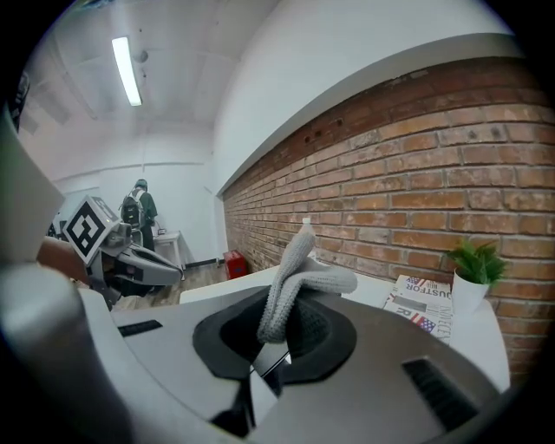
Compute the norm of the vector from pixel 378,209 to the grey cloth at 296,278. Around 45 cm, point to point.
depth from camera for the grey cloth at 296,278 That's 9 cm.
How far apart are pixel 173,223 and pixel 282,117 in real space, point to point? Around 271 cm, point to point.
